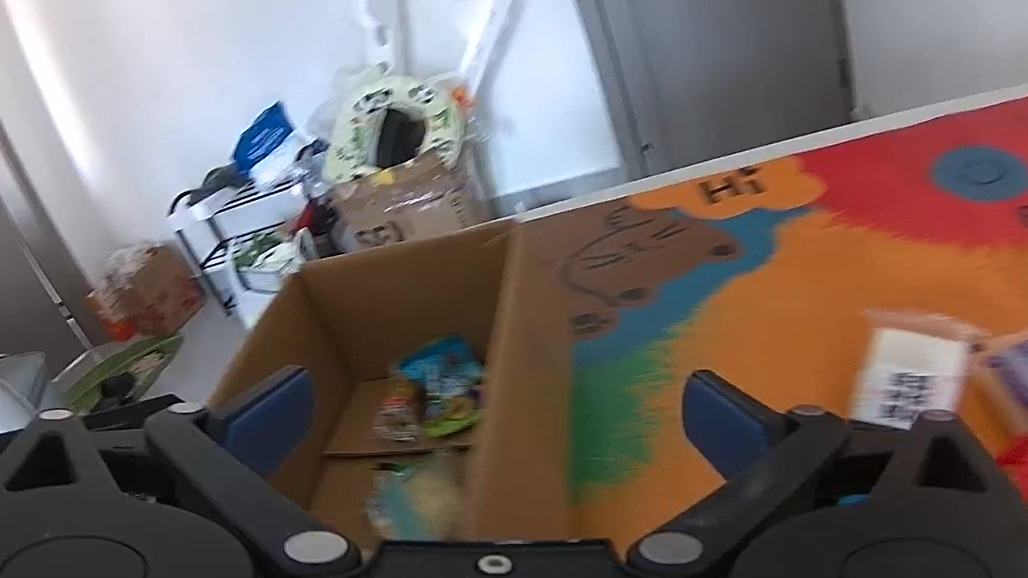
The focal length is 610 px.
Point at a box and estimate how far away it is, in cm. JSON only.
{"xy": [421, 197], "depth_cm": 176.9}
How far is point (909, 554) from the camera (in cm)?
4.7
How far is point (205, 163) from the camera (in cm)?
215.2
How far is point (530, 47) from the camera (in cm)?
184.5
